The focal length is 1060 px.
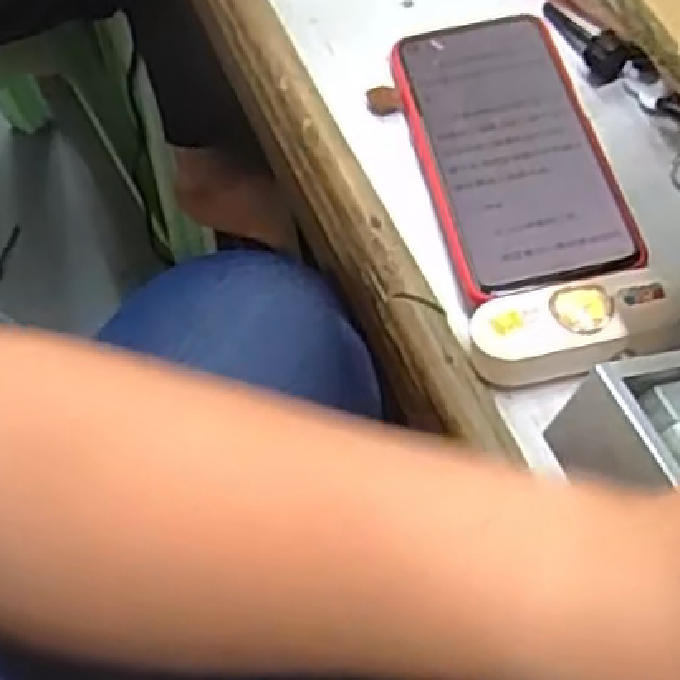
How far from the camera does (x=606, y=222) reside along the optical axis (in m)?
0.44

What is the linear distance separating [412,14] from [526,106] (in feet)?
0.32

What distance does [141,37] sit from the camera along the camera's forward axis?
930 mm

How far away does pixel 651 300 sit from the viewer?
0.41 m

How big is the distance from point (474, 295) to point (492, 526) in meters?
0.19

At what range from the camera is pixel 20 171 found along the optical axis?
153.6 centimetres

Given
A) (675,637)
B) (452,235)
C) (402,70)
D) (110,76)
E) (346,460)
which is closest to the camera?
(675,637)

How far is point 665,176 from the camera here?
474mm

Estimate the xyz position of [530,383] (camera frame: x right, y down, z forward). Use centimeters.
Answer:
(7.4, 1.7, 41.0)

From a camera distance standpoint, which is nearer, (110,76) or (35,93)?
(110,76)

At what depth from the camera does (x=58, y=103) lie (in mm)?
1447

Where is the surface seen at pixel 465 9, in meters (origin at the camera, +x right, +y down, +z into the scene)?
(0.063, -0.165, 0.530)

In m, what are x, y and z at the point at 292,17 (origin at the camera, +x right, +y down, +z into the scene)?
(-0.024, -0.165, 0.549)

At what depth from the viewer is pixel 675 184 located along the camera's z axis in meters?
0.47

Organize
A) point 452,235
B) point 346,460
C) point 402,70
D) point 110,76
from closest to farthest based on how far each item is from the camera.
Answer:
point 346,460 → point 452,235 → point 402,70 → point 110,76

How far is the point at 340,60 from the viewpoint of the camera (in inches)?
20.83

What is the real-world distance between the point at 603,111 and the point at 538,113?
4.4 cm

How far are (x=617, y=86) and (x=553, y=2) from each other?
6.1 centimetres

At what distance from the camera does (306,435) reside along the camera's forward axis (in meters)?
0.28

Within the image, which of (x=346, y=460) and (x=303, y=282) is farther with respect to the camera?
(x=303, y=282)

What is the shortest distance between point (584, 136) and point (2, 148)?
120.9 centimetres

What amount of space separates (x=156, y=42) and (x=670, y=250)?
1.997ft

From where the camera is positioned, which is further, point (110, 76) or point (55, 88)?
point (55, 88)
